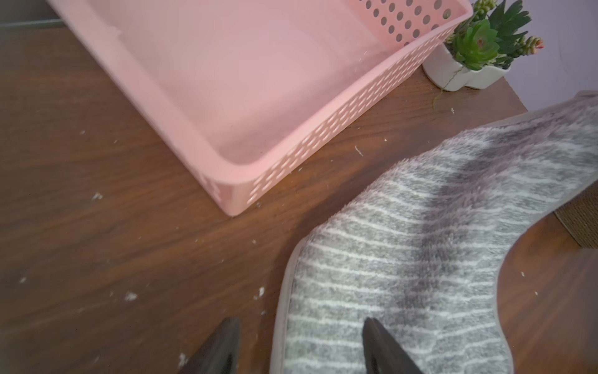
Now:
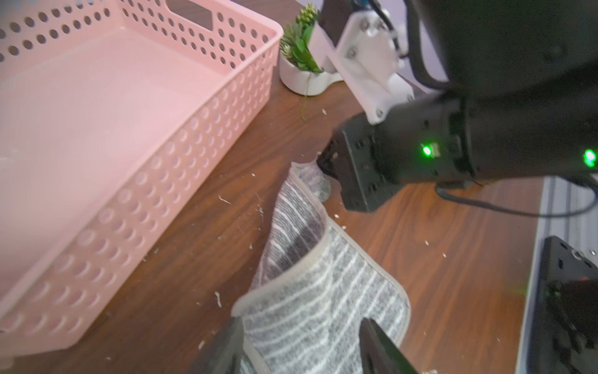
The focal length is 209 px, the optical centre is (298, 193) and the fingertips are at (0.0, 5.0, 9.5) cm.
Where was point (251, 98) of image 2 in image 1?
[405, 69]
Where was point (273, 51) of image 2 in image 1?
[449, 30]
